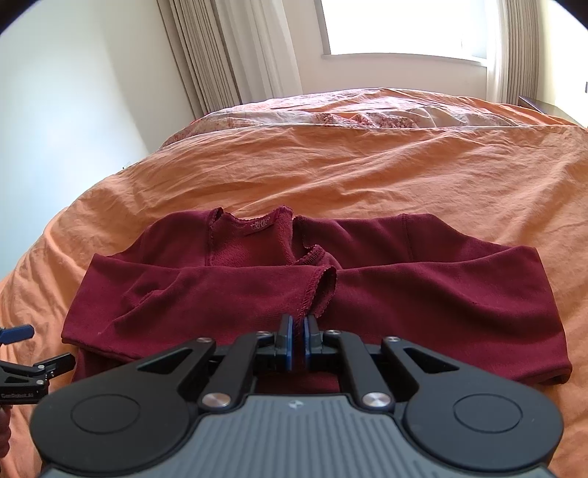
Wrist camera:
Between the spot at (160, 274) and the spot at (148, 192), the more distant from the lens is the spot at (148, 192).
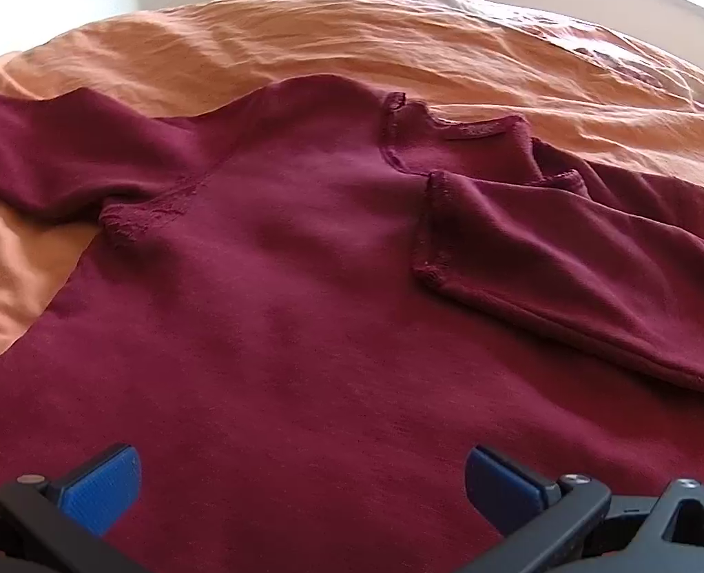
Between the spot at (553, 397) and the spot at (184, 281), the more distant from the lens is the spot at (184, 281).
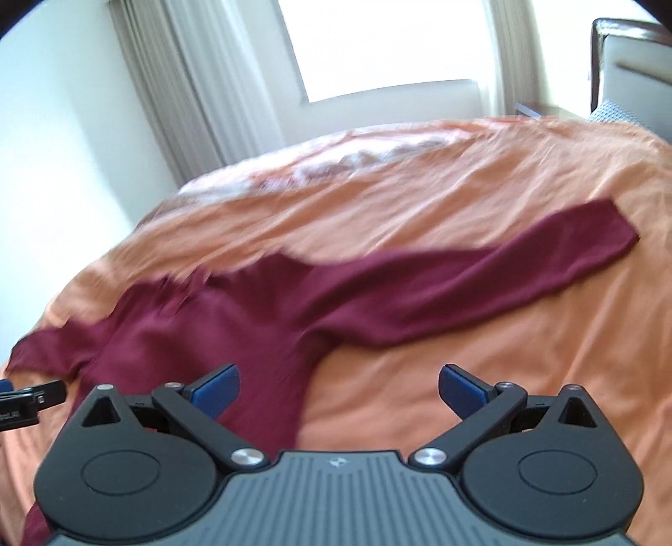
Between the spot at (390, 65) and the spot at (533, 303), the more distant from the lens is the spot at (390, 65).
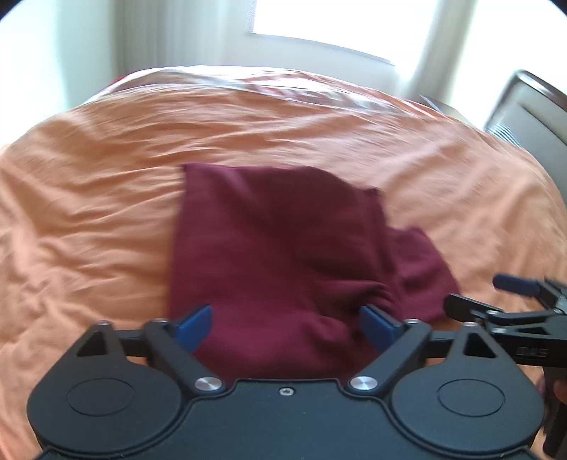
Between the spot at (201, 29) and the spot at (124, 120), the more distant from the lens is the spot at (201, 29).
